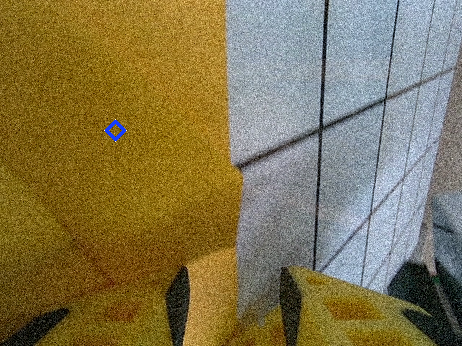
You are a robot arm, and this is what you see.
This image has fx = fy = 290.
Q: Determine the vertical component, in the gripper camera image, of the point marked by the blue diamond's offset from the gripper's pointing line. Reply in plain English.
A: In the end effector frame, the vertical misalignment between the approach axis and the point marked by the blue diamond is 5 cm up.
